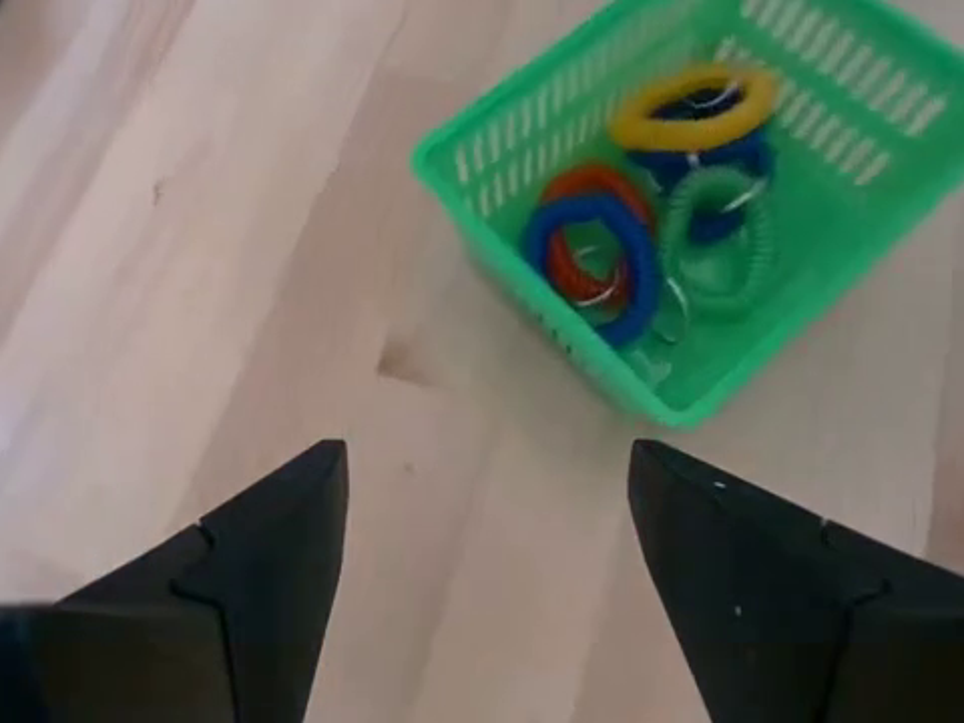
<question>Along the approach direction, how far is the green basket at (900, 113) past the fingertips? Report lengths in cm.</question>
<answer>The remaining forward travel before the fingers are even with the green basket at (900, 113) is 12.9 centimetres.</answer>
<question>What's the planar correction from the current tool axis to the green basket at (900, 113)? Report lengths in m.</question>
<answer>Aligning the claw with the green basket at (900, 113) in the gripper frame takes 0.140 metres right and 0.056 metres up.</answer>
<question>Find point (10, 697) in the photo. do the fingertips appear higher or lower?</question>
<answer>The fingertips are higher in the photo.</answer>
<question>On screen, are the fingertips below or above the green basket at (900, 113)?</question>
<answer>The fingertips appear below the green basket at (900, 113) in the shot.</answer>
